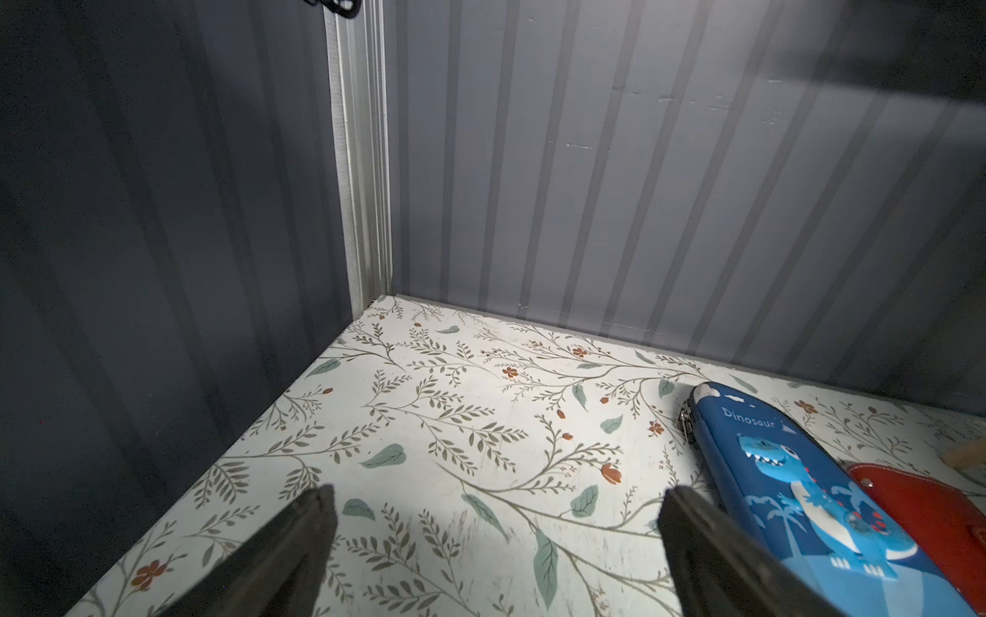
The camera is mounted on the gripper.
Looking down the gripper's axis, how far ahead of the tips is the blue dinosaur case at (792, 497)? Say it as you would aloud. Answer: Three inches.
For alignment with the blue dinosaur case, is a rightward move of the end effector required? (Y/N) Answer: Y.
